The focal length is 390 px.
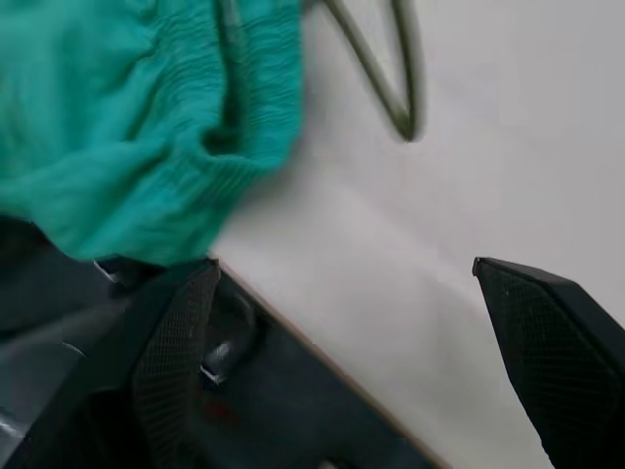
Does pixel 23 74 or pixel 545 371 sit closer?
pixel 545 371

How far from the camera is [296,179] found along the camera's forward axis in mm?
150

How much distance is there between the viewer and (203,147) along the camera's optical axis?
0.133 m

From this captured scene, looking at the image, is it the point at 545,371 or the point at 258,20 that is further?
the point at 258,20

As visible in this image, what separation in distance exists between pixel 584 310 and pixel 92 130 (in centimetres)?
15.8

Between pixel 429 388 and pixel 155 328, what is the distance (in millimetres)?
110

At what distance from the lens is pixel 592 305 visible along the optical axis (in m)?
0.070

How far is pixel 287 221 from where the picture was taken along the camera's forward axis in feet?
0.488

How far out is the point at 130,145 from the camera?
136mm

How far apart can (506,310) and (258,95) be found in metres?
0.106

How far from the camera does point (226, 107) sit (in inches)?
5.57

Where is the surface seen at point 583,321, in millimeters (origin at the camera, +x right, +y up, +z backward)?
(47, -15, -65)

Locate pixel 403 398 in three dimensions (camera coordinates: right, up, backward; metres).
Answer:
(0.035, -0.060, -0.140)

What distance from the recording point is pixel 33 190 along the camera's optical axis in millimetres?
134

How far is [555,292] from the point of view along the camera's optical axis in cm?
7.3

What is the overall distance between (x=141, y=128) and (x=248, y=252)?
0.200 feet

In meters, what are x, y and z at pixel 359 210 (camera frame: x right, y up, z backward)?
(0.021, 0.009, -0.153)

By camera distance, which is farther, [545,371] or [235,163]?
[235,163]

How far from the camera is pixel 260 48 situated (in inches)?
5.34

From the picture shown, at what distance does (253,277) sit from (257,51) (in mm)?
82

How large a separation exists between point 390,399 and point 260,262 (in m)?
0.069
